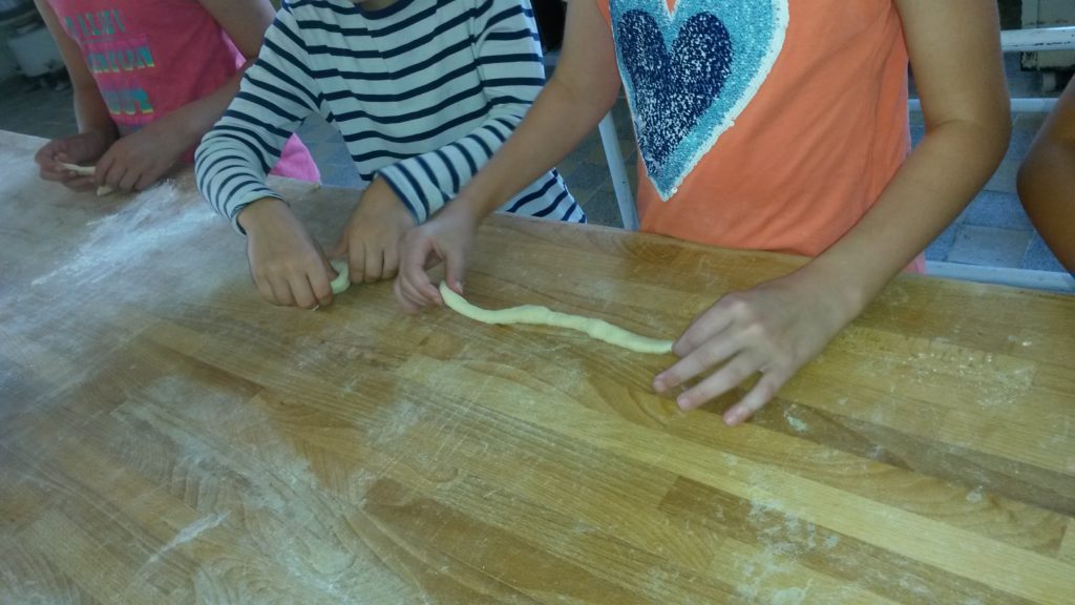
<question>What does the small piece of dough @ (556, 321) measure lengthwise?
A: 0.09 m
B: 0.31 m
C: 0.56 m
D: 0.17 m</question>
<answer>D</answer>
